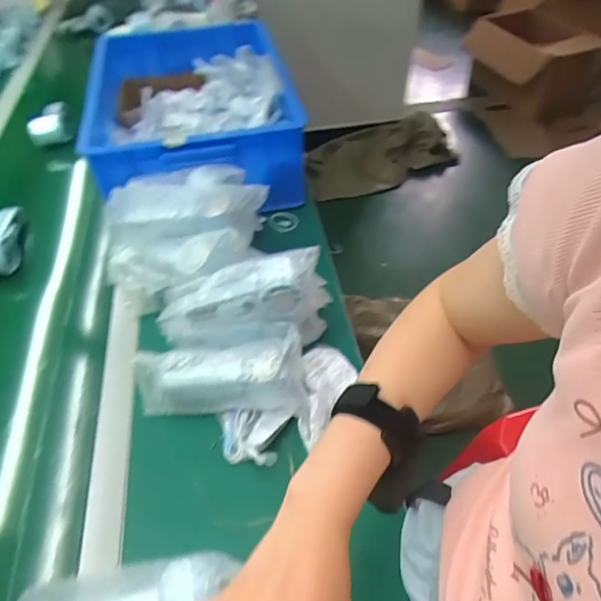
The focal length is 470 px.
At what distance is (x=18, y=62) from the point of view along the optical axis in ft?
4.104

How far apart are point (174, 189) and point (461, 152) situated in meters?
1.992

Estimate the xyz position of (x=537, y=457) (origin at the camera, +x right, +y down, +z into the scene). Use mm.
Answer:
(105, 69, 206)

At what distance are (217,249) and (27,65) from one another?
1085 mm

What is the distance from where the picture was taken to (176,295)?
591mm

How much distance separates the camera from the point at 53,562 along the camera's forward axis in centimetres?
90.8

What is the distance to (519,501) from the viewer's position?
21.6 cm

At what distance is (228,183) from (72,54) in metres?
1.093

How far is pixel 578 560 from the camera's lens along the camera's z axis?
0.180 meters

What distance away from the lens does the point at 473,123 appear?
2.441 metres

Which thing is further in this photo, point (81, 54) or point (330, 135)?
point (330, 135)

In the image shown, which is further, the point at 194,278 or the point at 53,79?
the point at 53,79

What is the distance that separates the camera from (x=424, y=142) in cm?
221.7

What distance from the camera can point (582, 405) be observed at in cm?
18.5

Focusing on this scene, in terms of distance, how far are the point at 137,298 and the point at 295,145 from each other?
13.30 inches

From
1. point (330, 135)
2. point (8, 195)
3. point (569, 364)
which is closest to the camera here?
point (569, 364)

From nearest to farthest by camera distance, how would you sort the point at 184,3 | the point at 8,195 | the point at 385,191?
the point at 8,195 < the point at 184,3 < the point at 385,191

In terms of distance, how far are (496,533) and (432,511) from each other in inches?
6.50

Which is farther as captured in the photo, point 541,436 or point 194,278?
point 194,278

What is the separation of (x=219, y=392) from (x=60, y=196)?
31.02 inches

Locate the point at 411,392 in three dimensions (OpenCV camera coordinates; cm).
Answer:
(8.5, 7.1, 36.0)

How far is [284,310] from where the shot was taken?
0.580 meters

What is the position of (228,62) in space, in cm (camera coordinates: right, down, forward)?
(-15.2, -50.2, 98.4)
